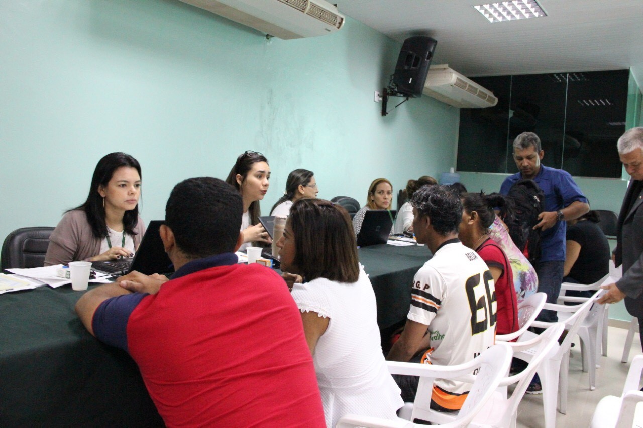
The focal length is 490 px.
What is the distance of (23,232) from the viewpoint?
2.23 meters

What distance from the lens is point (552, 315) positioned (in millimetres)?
3096

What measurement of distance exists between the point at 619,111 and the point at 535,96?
103 centimetres

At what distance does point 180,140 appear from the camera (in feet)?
11.3

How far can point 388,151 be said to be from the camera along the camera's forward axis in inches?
230

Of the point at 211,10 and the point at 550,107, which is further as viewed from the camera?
the point at 550,107

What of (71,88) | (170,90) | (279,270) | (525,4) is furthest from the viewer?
(525,4)

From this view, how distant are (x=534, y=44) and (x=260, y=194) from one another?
4.15m

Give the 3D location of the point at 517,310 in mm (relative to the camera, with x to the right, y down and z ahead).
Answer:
(853, 423, 2121)

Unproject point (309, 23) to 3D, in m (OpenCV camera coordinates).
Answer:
(-0.09, -1.47, 3.74)

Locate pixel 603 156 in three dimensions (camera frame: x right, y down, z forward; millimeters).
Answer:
(3501, -717, 6039)

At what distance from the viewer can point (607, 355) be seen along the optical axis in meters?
3.90

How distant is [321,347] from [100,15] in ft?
8.44

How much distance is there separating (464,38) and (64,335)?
530 centimetres

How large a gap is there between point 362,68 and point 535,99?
279 centimetres

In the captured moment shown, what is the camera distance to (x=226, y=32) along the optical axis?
3695 millimetres

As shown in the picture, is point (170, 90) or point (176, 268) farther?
point (170, 90)

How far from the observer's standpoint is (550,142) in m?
6.39

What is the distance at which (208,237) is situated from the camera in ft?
3.44

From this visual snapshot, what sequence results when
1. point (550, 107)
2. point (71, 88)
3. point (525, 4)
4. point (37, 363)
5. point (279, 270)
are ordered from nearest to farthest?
point (37, 363), point (279, 270), point (71, 88), point (525, 4), point (550, 107)

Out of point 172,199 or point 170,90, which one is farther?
point 170,90

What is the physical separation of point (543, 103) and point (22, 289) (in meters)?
6.56

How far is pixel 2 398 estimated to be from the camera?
36.1 inches
